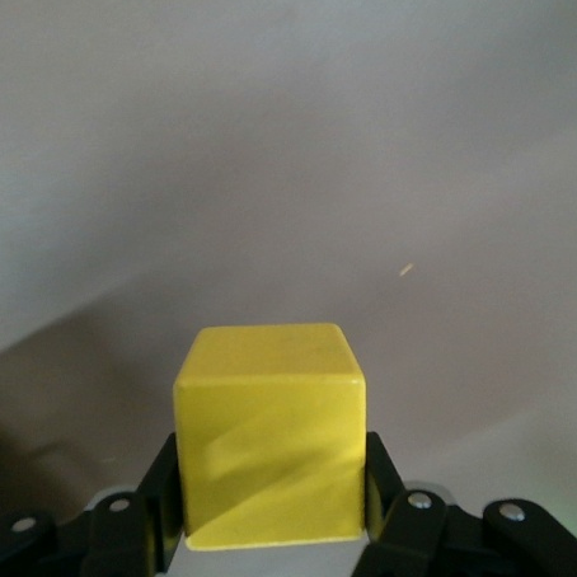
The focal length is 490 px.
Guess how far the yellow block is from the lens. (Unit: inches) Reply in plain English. That's 4.8 inches.
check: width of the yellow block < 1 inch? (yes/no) no
